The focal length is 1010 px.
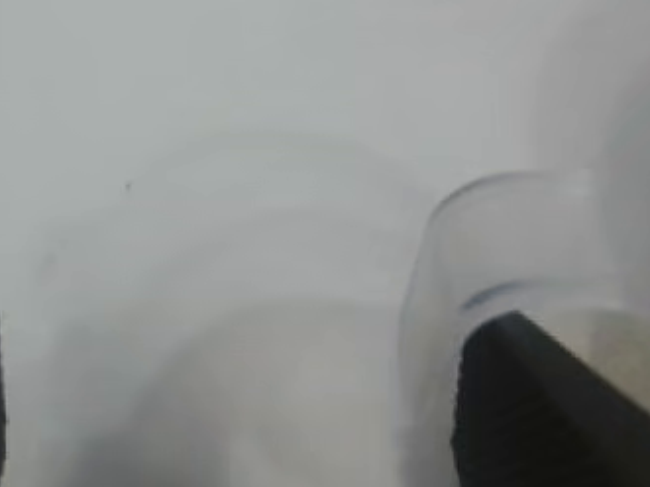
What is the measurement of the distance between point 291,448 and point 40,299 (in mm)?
55

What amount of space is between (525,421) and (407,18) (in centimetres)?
16.2

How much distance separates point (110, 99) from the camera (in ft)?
0.730

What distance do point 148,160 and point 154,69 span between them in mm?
30

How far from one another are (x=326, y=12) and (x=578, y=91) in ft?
0.205

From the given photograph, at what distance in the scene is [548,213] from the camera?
209 mm

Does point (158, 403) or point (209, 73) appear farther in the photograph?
point (209, 73)

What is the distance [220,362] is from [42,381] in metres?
0.031

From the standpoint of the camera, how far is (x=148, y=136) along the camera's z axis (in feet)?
0.708

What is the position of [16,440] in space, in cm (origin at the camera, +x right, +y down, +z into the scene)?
(-5.1, 3.3, 16.9)

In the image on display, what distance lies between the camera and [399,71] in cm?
23.4

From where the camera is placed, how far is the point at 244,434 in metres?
0.172

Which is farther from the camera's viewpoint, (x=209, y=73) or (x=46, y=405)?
(x=209, y=73)

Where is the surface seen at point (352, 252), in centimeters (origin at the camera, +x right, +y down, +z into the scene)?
(0.5, 0.2, 19.7)

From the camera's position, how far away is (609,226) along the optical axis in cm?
20.9

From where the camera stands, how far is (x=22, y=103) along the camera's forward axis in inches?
8.64

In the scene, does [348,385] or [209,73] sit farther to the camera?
[209,73]

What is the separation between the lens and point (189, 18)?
244 mm

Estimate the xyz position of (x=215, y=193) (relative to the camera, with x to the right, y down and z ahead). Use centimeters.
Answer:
(-2.2, -1.0, 20.5)

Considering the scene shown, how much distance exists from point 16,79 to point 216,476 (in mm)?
108

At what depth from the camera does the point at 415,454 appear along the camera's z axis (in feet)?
0.562
